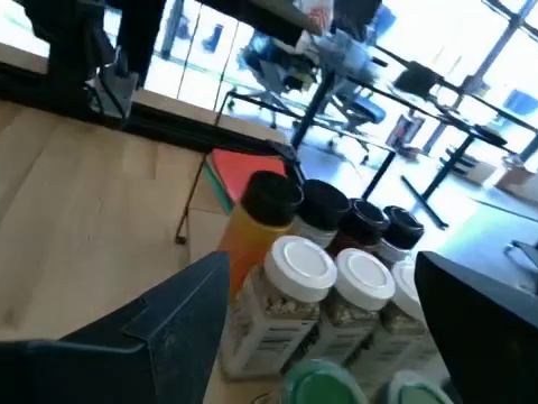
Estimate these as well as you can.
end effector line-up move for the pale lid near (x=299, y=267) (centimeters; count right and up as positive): (-1, -6)
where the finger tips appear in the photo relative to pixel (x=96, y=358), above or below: above
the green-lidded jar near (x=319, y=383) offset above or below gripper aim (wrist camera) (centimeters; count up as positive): -7
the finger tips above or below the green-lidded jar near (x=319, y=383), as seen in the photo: above
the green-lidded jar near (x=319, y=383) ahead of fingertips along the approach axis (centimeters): 3
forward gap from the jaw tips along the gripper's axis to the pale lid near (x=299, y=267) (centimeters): 10
